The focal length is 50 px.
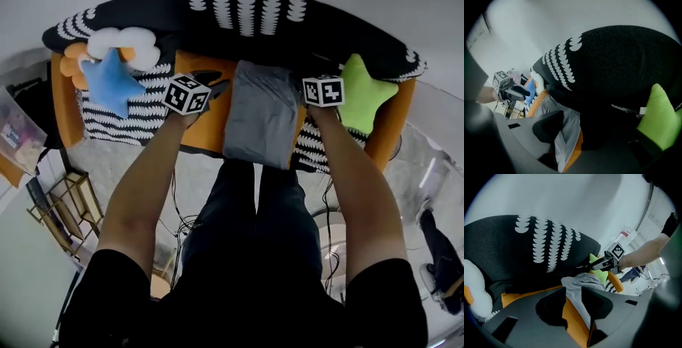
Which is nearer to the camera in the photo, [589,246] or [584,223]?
[584,223]

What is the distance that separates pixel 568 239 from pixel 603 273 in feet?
1.383

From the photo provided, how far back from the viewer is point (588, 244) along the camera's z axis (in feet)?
1.275

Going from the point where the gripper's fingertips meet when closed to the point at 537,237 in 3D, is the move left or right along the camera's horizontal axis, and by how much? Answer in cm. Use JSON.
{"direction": "left", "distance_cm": 13.7}

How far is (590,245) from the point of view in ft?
1.351

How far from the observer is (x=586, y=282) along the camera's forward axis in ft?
0.699

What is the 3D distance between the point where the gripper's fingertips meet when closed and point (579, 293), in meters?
0.080

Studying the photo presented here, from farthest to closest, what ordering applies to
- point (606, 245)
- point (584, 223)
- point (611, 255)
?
point (606, 245)
point (584, 223)
point (611, 255)

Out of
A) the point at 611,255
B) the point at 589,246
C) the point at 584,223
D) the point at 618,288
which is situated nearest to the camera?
the point at 611,255

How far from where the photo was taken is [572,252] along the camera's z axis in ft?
1.010

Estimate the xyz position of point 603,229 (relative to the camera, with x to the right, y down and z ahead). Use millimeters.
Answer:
(301, -311, 416)

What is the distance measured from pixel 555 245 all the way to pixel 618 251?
287 mm

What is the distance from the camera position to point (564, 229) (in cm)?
21.4

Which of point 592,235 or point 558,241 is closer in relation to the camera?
point 558,241

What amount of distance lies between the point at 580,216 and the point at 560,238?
0.171 meters

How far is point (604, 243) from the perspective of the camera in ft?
2.269

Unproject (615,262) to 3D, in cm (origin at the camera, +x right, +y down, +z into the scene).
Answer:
(19.9, 0.7, 20.1)

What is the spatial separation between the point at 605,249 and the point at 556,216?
40.00 inches

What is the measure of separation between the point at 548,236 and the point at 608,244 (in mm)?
1041

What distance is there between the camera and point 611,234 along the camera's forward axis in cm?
57.1

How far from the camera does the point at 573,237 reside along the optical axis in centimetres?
25.8

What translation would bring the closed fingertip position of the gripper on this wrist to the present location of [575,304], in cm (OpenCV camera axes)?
(0.1, 8.4, 2.5)

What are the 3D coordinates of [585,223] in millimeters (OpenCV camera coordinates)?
(80, -244, 278)

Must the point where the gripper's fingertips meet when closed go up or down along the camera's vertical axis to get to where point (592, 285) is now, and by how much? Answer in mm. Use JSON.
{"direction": "down", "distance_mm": 55}

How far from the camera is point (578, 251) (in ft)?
1.137

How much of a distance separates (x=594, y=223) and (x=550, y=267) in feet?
1.371
